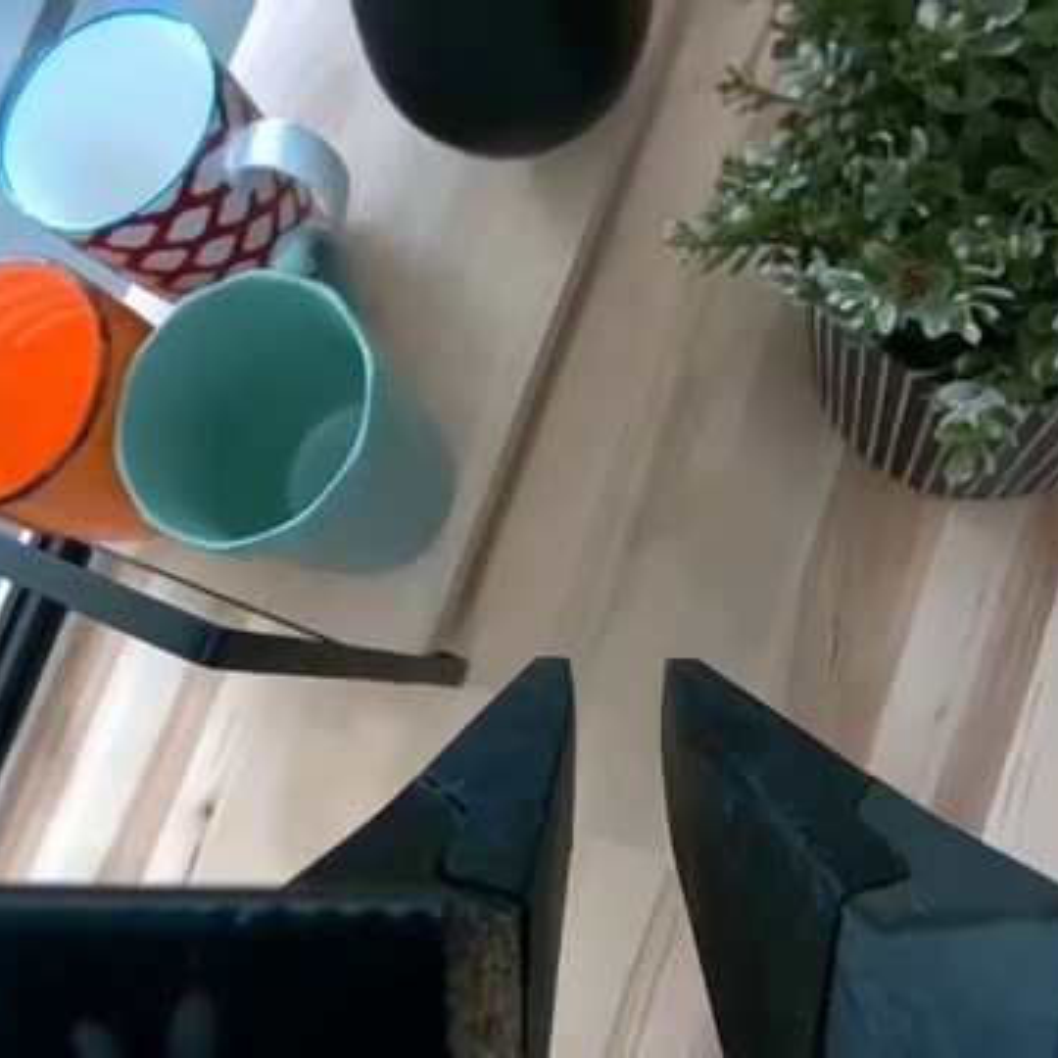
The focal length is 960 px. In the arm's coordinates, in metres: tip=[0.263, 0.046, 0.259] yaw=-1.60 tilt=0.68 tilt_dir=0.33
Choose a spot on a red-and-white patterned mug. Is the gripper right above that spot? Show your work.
Red-and-white patterned mug: pixel (171, 180)
Where the gripper would land: (768, 775)
Offset right in the image ≈ -0.163 m
Offset up in the image ≈ 0.180 m
Image right, in the arm's axes = (cos(yaw), sin(yaw)) = (cos(-1.60), sin(-1.60)) = (-0.029, -1.000)
Image up, in the arm's axes = (-sin(yaw), cos(yaw)) = (1.000, -0.029)
Move = offset right * image right + offset up * image up = -0.163 * (-0.029, -1.000) + 0.180 * (1.000, -0.029) = (0.185, 0.158) m
Goal = tip + move = (0.263, 0.046) + (0.185, 0.158) = (0.448, 0.204) m
Length of the move = sqrt(0.185^2 + 0.158^2) = 0.243 m
Lined up (within 0.02 m)? 0.243 >= 0.02, so no
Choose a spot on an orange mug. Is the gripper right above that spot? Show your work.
Orange mug: pixel (22, 342)
Where the gripper would land: (768, 775)
Offset right in the image ≈ -0.233 m
Offset up in the image ≈ 0.143 m
Image right, in the arm's axes = (cos(yaw), sin(yaw)) = (cos(-1.60), sin(-1.60)) = (-0.029, -1.000)
Image up, in the arm's axes = (-sin(yaw), cos(yaw)) = (1.000, -0.029)
Move = offset right * image right + offset up * image up = -0.233 * (-0.029, -1.000) + 0.143 * (1.000, -0.029) = (0.150, 0.229) m
Goal = tip + move = (0.263, 0.046) + (0.150, 0.229) = (0.413, 0.275) m
Length of the move = sqrt(0.150^2 + 0.229^2) = 0.274 m
Lined up (within 0.02 m)? 0.274 >= 0.02, so no
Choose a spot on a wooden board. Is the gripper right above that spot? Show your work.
Wooden board: pixel (471, 230)
Where the gripper would land: (768, 775)
Offset right in the image ≈ -0.101 m
Offset up in the image ≈ 0.218 m
Image right, in the arm's axes = (cos(yaw), sin(yaw)) = (cos(-1.60), sin(-1.60)) = (-0.029, -1.000)
Image up, in the arm's axes = (-sin(yaw), cos(yaw)) = (1.000, -0.029)
Move = offset right * image right + offset up * image up = -0.101 * (-0.029, -1.000) + 0.218 * (1.000, -0.029) = (0.221, 0.095) m
Goal = tip + move = (0.263, 0.046) + (0.221, 0.095) = (0.484, 0.141) m
Length of the move = sqrt(0.221^2 + 0.095^2) = 0.241 m
Lined up (within 0.02 m)? 0.241 >= 0.02, so no
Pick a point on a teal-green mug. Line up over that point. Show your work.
Teal-green mug: pixel (283, 454)
Where the gripper would land: (768, 775)
Offset right in the image ≈ -0.171 m
Offset up in the image ≈ 0.120 m
Image right, in the arm's axes = (cos(yaw), sin(yaw)) = (cos(-1.60), sin(-1.60)) = (-0.029, -1.000)
Image up, in the arm's axes = (-sin(yaw), cos(yaw)) = (1.000, -0.029)
Move = offset right * image right + offset up * image up = -0.171 * (-0.029, -1.000) + 0.120 * (1.000, -0.029) = (0.125, 0.168) m
Goal = tip + move = (0.263, 0.046) + (0.125, 0.168) = (0.388, 0.214) m
Length of the move = sqrt(0.125^2 + 0.168^2) = 0.209 m
Lined up before moving (within 0.02 m)? 0.209 >= 0.02, so no
